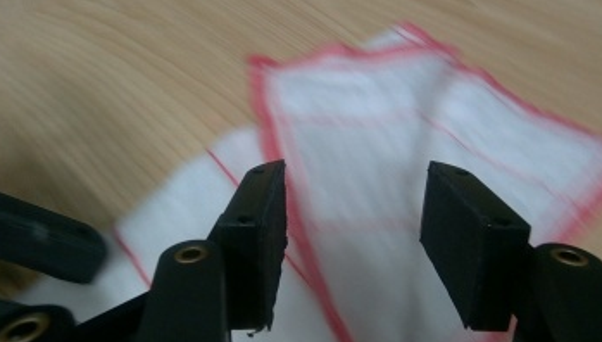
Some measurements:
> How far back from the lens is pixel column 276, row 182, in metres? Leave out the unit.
0.093
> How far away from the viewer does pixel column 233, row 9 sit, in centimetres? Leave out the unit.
24.7
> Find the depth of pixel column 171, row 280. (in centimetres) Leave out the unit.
6.3
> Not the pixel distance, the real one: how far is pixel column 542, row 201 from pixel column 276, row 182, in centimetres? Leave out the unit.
12.2
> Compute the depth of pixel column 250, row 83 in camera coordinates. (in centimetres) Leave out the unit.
20.6
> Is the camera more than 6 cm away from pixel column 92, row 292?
Yes
